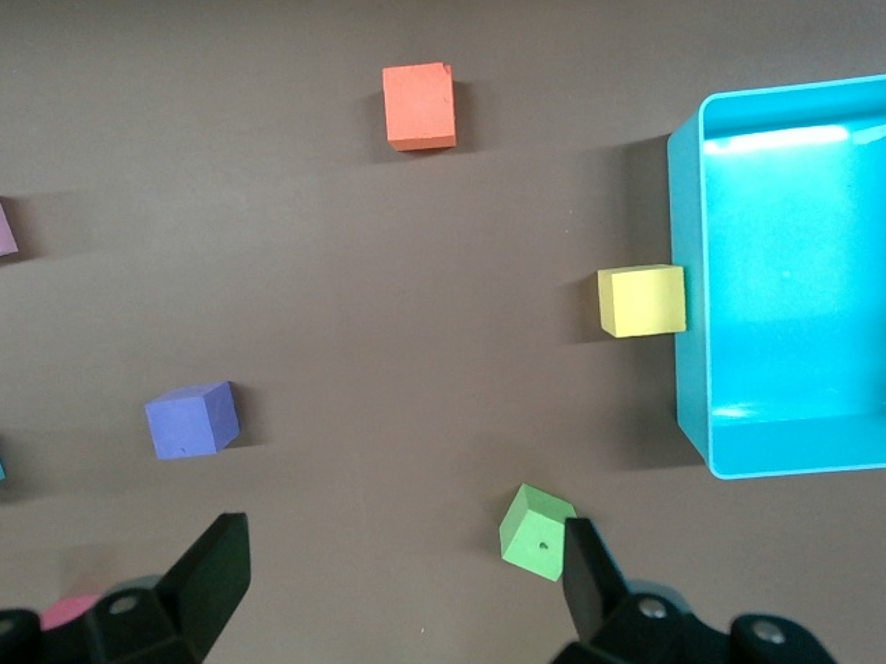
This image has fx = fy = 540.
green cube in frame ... Yes.
